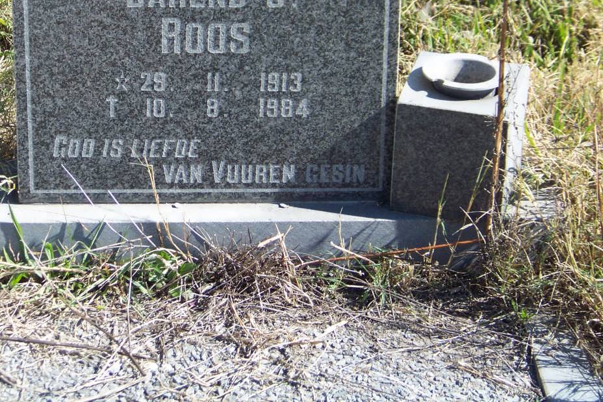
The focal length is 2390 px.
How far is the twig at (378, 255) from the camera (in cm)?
315.0
